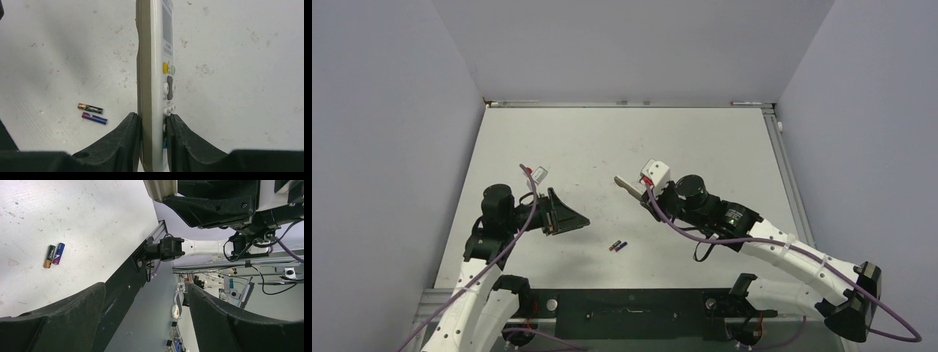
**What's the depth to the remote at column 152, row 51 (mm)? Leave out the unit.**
127

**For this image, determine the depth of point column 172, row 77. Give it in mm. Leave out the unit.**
152

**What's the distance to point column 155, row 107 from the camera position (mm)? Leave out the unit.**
128

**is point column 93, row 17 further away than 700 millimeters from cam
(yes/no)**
no

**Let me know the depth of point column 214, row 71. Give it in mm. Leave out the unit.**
400

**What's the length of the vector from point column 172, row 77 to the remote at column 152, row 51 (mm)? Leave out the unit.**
33

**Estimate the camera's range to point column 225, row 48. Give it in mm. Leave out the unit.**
418

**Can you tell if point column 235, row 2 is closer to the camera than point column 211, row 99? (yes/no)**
no

